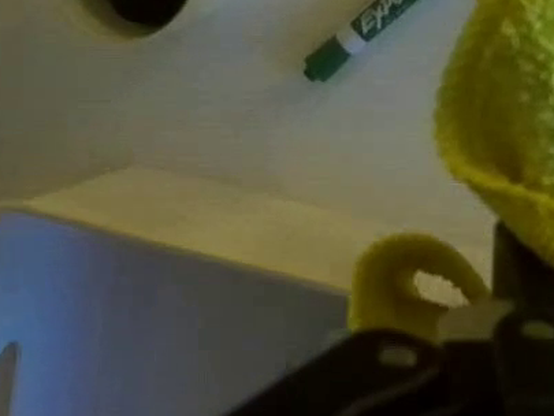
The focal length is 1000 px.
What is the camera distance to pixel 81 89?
2.119 feet

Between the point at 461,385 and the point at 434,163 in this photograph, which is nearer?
the point at 461,385

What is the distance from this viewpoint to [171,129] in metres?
0.634

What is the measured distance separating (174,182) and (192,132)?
0.038 m

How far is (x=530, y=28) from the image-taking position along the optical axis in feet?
0.457

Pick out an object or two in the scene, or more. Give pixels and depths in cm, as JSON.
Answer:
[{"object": "green-capped marker", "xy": [382, 13], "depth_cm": 56.0}]

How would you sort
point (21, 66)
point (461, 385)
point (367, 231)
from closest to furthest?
point (461, 385)
point (367, 231)
point (21, 66)

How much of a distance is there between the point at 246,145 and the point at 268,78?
44mm

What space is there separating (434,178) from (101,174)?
7.63 inches

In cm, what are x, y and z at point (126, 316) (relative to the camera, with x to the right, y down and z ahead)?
(-9.5, 6.9, 66.1)

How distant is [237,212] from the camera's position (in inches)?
21.97

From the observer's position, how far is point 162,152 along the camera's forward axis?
63.9 centimetres

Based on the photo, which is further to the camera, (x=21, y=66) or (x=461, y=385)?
(x=21, y=66)

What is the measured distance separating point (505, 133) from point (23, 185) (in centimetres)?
56.2

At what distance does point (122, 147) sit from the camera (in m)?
0.646

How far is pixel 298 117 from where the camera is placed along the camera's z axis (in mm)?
608

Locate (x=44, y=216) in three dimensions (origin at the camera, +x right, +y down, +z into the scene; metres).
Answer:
(-0.107, 0.003, 0.481)

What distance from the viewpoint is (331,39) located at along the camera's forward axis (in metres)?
0.581
